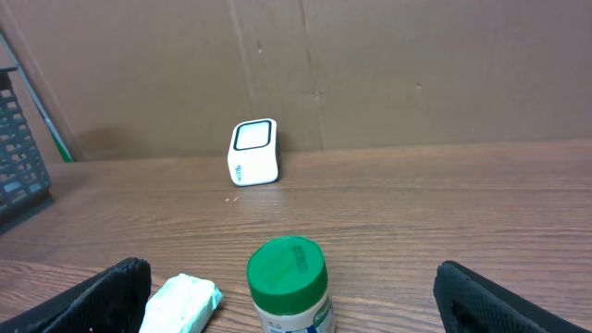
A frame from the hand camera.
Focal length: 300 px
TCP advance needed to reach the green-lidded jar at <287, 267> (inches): 4.5
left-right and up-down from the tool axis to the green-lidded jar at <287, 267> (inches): left by 0.2; down by 4.1
